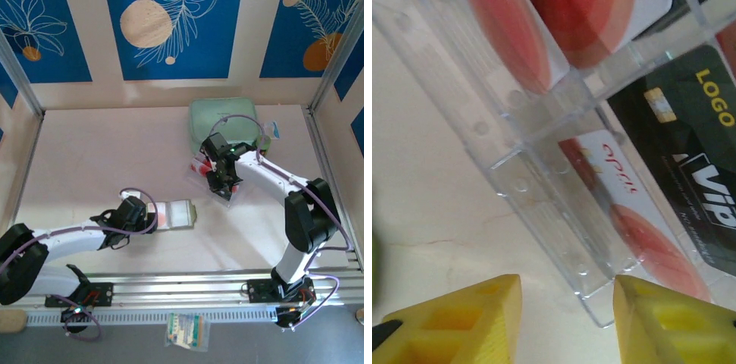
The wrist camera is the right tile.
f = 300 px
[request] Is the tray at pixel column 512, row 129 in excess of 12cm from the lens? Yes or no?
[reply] Yes.
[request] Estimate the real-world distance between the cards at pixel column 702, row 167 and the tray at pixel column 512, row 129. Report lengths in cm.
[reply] 9.8cm.
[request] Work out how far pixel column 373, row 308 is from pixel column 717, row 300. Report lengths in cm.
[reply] 21.1cm.
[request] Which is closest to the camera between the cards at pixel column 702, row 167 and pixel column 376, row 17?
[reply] The cards at pixel column 702, row 167.
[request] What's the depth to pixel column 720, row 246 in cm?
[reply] 11.8cm.
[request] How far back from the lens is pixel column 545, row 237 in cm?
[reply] 17.2cm.
